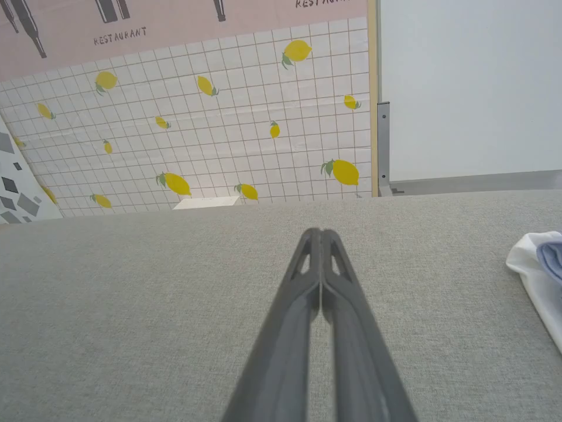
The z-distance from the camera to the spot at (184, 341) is 23.8 centimeters.
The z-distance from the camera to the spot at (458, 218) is 32.4 centimeters.
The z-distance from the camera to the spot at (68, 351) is 25.4 centimeters.
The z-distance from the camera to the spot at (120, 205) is 116.8 centimeters.
